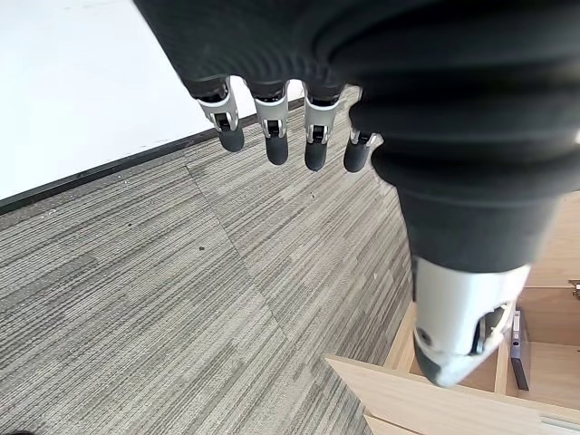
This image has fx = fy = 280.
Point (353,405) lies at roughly 1.079 m from the camera.
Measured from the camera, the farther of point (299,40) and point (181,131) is point (181,131).
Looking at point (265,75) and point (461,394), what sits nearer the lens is point (265,75).
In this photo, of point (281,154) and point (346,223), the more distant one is point (346,223).
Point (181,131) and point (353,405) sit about 1.096 m from each other.
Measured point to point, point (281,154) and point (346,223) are 1.049 m apart.
